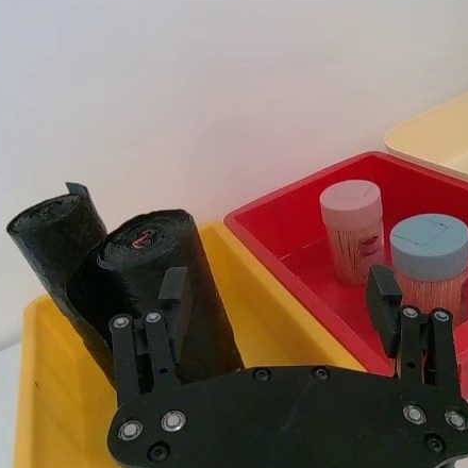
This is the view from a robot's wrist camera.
1. Tell me how wide the pink-lidded jar located at (352, 234) is. (Unit: mm) Return JSON.
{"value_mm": 45}
2. which is deeper the taller plain black roll or the garbage bag
Return JSON.
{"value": "taller plain black roll"}
3. Depth to the blue-lidded jar located at (430, 261), please. (Unit: mm) Return JSON.
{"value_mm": 250}
